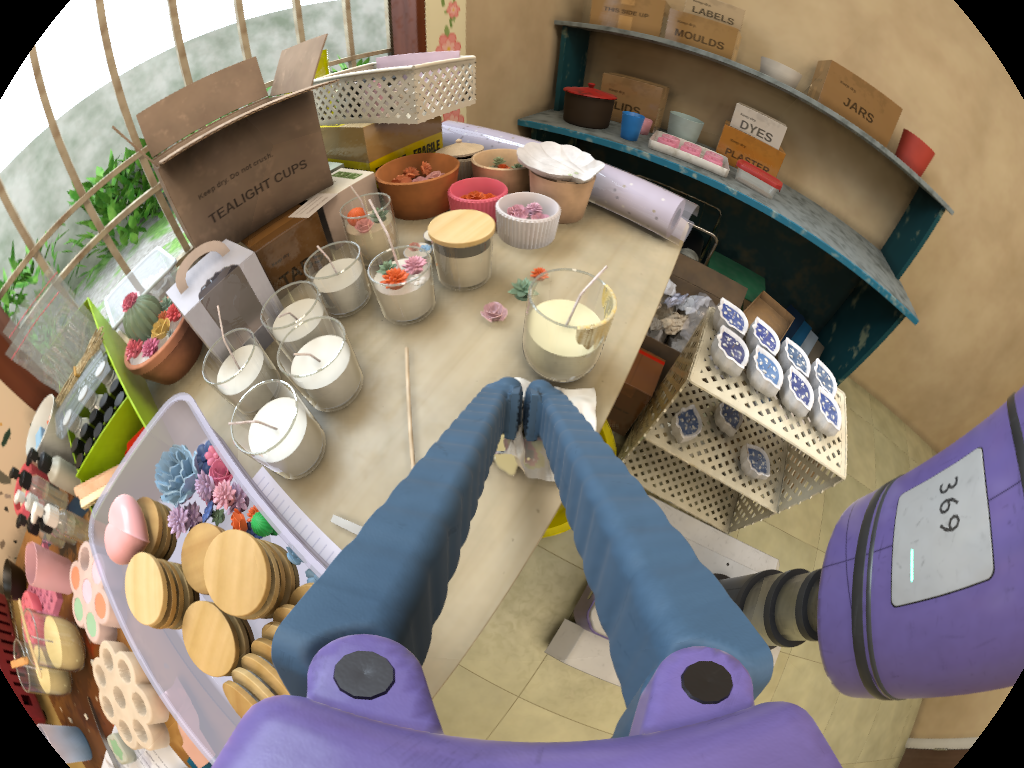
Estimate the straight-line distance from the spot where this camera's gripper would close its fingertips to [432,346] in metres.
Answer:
0.127

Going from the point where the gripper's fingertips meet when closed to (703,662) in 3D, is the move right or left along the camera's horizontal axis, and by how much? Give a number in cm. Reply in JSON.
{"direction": "right", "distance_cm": 2.2}

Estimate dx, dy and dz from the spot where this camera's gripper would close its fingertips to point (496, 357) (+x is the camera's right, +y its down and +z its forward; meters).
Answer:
(-0.025, -0.047, 0.057)

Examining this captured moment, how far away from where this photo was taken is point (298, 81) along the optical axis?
0.297 meters

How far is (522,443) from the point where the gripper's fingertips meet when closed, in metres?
0.031

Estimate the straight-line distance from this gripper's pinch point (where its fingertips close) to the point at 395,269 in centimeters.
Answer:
19.3

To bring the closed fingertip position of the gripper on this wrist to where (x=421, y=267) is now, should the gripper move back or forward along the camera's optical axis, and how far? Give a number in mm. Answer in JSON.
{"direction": "forward", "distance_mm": 62}

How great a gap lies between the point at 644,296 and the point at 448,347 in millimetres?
256

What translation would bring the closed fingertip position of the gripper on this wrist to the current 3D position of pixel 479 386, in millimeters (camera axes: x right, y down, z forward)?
(-41, -18, 37)

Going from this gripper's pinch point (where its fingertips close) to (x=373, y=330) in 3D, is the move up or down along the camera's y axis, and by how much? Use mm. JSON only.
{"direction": "up", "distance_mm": 80}

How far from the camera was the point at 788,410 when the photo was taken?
565 millimetres

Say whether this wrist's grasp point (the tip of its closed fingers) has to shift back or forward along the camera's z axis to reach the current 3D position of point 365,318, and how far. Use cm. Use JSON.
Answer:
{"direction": "forward", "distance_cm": 8.2}

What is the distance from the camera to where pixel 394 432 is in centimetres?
30.8

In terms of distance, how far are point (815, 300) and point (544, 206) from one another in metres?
1.617

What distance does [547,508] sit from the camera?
0.908 feet

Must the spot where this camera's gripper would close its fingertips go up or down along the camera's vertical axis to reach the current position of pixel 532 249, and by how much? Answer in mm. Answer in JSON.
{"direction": "up", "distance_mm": 207}

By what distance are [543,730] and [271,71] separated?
668.5 centimetres

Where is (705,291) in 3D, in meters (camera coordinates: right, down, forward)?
(0.706, -0.337, 1.125)

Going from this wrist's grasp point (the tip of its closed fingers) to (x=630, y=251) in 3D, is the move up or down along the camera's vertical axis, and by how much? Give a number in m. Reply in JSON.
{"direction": "up", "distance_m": 0.217}

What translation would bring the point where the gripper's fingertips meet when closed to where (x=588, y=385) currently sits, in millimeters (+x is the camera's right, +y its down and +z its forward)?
(67, -19, 43)
